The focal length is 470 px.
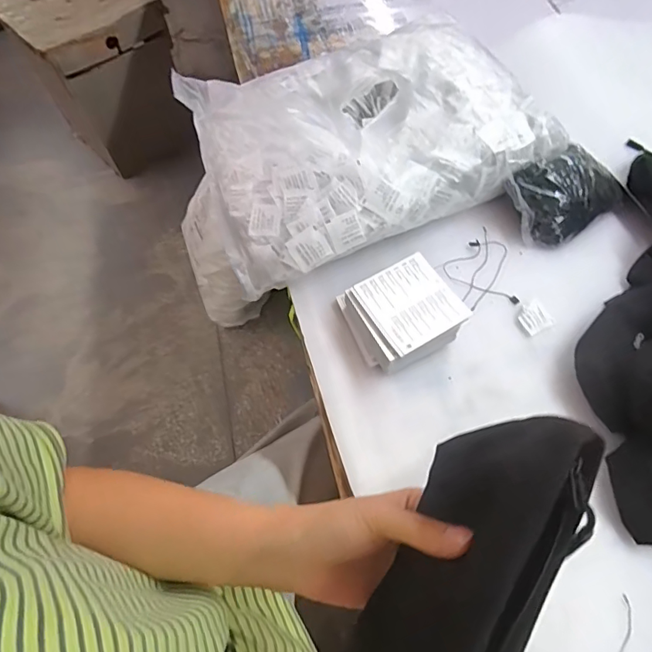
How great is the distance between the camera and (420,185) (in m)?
0.564

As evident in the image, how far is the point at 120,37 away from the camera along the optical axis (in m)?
1.490

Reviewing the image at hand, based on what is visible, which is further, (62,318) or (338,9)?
(62,318)

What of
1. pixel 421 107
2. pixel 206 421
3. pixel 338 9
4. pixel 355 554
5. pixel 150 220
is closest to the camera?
pixel 355 554

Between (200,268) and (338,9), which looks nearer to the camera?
(338,9)

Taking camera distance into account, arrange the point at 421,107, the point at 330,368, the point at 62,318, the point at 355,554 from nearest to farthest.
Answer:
the point at 355,554 < the point at 330,368 < the point at 421,107 < the point at 62,318

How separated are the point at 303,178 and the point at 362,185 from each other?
0.232ft

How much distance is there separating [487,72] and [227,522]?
2.119 feet

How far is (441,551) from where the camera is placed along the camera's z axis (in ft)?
0.772

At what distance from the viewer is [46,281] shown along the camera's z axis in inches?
64.20

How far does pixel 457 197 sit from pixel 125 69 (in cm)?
140.6

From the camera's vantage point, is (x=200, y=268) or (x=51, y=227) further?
(x=51, y=227)

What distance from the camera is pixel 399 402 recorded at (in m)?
0.506

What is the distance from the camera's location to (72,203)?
1878 mm

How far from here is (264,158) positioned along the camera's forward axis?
0.594 meters

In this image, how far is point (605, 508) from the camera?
17.42 inches

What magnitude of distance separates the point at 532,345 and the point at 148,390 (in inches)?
45.13

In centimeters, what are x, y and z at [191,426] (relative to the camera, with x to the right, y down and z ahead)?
(-37.6, 28.3, 132.8)

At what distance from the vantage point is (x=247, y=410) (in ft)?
4.285

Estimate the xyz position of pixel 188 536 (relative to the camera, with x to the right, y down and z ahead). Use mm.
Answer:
(-94, 144, 322)

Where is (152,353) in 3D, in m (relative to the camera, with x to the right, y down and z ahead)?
(-0.526, 0.086, 1.452)

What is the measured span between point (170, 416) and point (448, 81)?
1116 millimetres

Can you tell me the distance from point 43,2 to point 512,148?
5.369ft
